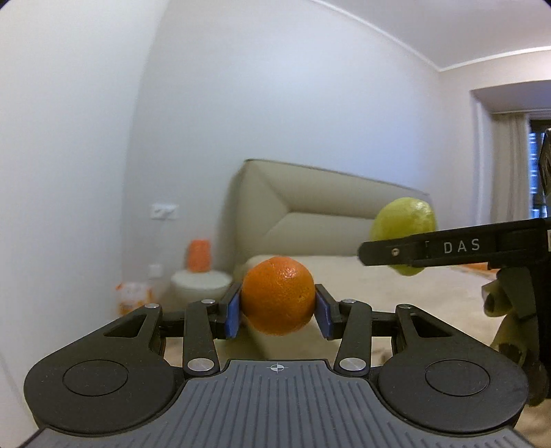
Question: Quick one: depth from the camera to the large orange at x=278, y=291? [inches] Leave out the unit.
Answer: 5

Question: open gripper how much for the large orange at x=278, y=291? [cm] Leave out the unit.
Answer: 4

